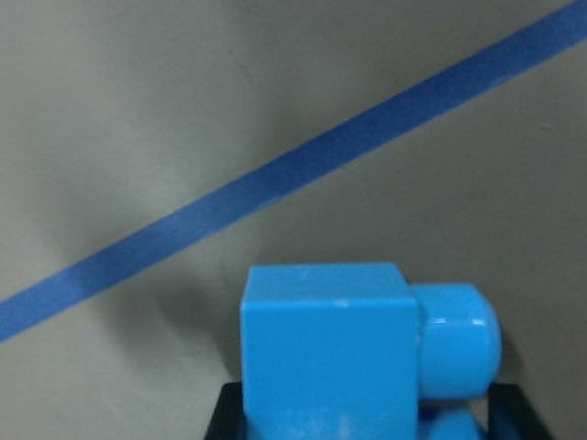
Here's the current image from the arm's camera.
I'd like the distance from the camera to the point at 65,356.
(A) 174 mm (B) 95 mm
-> A
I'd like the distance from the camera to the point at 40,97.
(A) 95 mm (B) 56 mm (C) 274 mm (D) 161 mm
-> D
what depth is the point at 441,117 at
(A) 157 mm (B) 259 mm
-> A
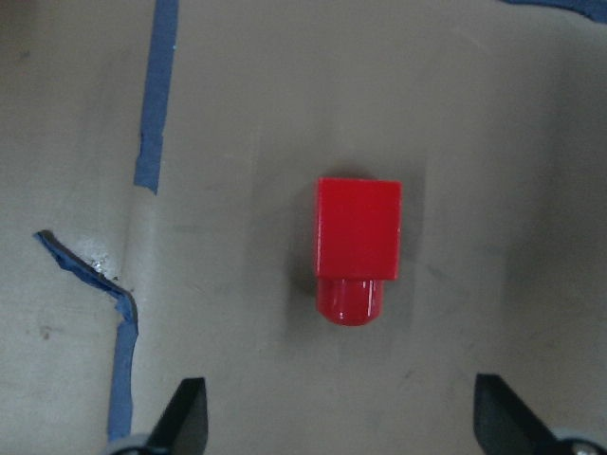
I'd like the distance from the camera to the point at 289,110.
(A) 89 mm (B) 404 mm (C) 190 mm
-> C
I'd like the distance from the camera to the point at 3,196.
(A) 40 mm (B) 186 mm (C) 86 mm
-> B
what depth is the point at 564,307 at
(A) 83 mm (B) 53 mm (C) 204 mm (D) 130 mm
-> C
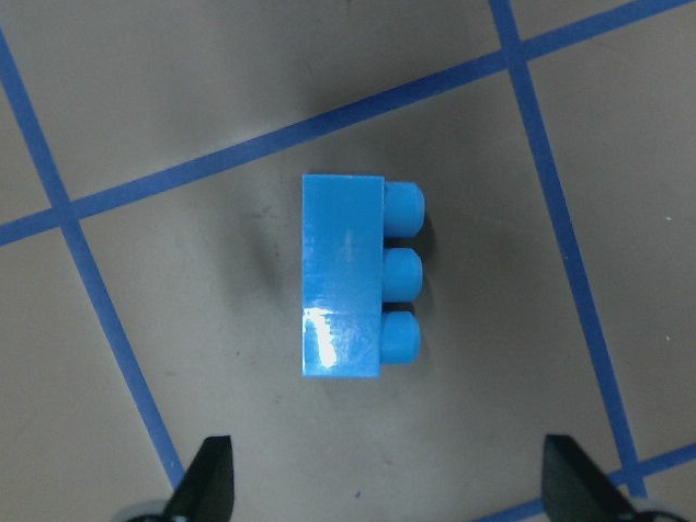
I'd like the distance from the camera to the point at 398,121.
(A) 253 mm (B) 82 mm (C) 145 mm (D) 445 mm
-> A
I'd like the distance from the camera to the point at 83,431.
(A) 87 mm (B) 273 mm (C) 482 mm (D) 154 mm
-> B
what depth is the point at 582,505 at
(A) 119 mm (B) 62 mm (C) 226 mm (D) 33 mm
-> A
